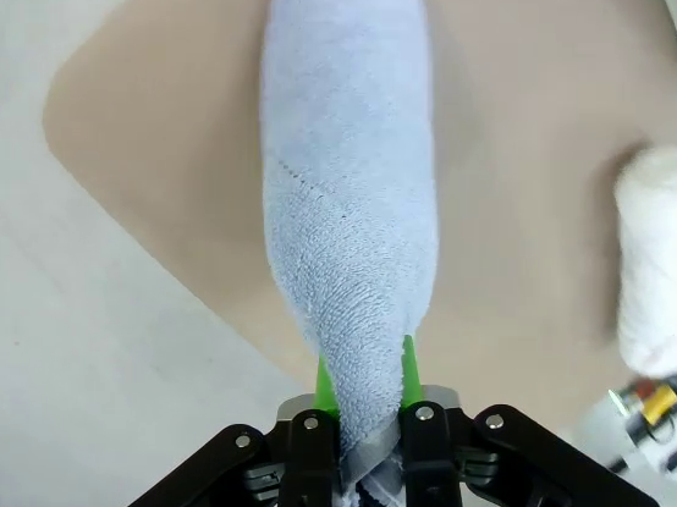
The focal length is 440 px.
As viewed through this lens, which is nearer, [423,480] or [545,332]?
[423,480]

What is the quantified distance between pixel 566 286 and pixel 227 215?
0.283m

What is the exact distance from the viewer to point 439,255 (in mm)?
316

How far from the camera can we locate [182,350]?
1.388 metres

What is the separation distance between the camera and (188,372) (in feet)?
4.707

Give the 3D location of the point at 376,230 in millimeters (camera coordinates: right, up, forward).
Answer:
(12, 7, 140)

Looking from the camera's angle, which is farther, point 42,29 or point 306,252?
point 42,29

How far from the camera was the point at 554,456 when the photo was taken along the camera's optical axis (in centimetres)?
8.8

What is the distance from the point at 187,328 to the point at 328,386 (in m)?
1.329

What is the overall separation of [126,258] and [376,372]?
1250 millimetres

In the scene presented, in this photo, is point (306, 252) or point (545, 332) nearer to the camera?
point (306, 252)

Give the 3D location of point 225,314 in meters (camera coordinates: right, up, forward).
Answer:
(-0.083, -0.045, 0.316)

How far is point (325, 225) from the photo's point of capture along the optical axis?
14.2cm

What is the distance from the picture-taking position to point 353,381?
0.397 ft

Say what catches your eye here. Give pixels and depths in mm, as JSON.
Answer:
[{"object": "blue cone", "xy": [347, 178], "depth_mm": 146}]

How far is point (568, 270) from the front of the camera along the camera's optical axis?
34.2 centimetres

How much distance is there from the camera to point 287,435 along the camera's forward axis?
0.355ft

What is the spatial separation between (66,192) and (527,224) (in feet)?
3.923
